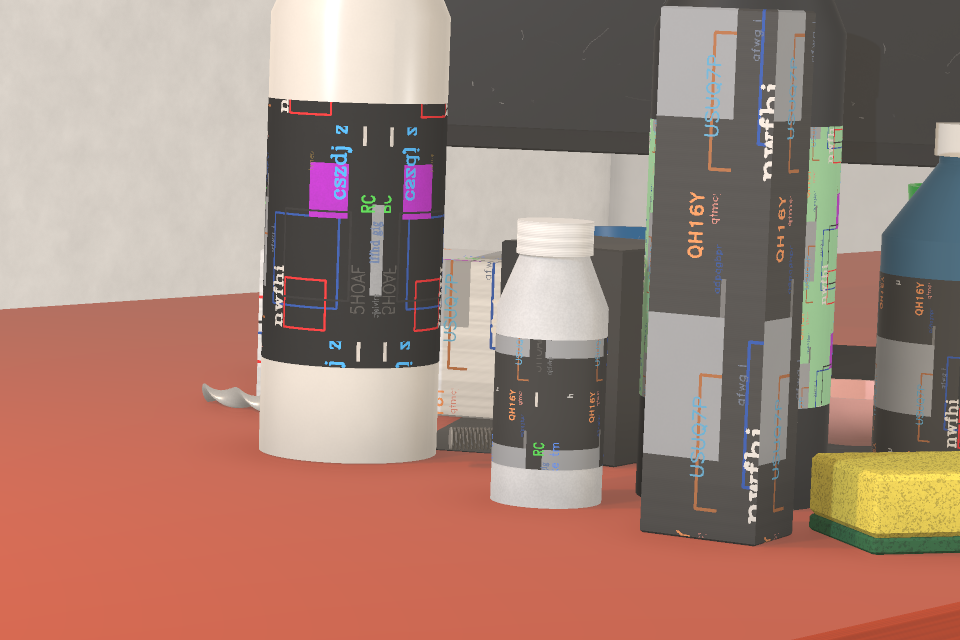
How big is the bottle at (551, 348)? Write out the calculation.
Actual size ≈ 11.2 cm
Edges: (545, 508), (556, 218)
Apparent size = √((556 − 545)² + (508 − 218)²) = 290 px
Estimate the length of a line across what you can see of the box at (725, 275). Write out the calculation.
Actual size ≈ 5.6 cm
Edges: (650, 273), (803, 279)
Apparent size = √((803 − 650)² + (279 − 273)²) = 153 px
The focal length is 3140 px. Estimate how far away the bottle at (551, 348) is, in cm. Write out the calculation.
Depth = focal length × actual size ÷ apparent size = 3140 × 11.2 ÷ 290 = 121.3 cm
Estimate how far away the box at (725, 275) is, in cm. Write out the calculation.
Depth = focal length × actual size ÷ apparent size = 3140 × 5.6 ÷ 153 = 114.9 cm
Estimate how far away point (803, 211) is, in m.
1.16
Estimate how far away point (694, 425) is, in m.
1.15
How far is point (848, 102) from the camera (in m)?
1.65
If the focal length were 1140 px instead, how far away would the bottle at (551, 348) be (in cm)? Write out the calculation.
Depth = focal length × actual size ÷ apparent size = 1140 × 11.2 ÷ 290 = 44.0 cm
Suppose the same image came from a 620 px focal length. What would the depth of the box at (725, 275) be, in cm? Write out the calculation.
Depth = focal length × actual size ÷ apparent size = 620 × 5.6 ÷ 153 = 22.7 cm
